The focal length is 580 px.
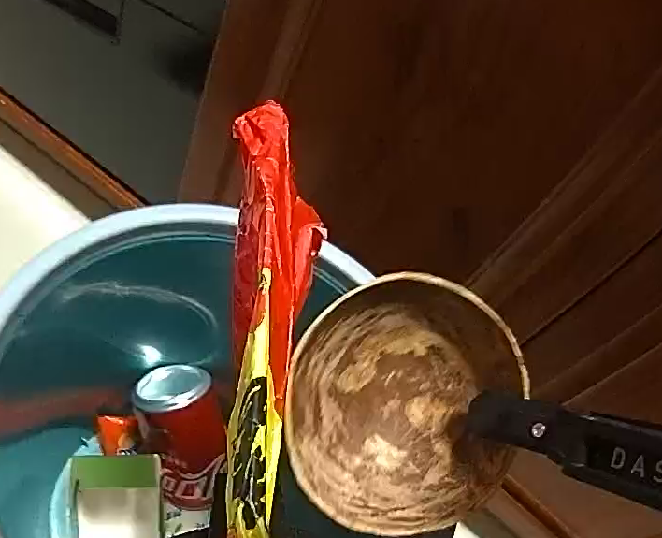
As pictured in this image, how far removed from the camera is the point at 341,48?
1.356 feet

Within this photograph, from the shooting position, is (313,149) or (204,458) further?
(313,149)

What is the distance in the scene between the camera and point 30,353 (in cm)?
25.0

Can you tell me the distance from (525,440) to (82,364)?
0.847 ft

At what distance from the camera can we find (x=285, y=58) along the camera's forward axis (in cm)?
44.3

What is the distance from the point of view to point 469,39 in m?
0.36

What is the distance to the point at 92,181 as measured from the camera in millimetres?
695

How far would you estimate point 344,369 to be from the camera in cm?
23.4

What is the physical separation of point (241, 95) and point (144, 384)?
266 mm

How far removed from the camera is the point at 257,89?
479 mm

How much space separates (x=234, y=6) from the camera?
430 mm

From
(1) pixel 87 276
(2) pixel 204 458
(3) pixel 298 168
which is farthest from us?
(3) pixel 298 168

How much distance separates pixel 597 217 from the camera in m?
0.38

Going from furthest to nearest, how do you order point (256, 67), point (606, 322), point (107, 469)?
point (256, 67) > point (606, 322) > point (107, 469)

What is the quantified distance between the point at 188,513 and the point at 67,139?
53.4cm

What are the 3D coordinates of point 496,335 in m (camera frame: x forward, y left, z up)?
(0.224, -0.067, -0.025)

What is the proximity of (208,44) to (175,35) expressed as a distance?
0.04m

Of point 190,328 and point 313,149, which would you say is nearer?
point 190,328

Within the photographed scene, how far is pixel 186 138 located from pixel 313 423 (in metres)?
0.42

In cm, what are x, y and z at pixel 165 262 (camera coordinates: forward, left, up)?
(29.8, 8.8, 0.4)

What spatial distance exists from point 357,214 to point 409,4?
19.9 centimetres

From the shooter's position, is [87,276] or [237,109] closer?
[87,276]

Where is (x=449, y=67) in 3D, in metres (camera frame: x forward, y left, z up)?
(0.378, -0.085, 0.140)
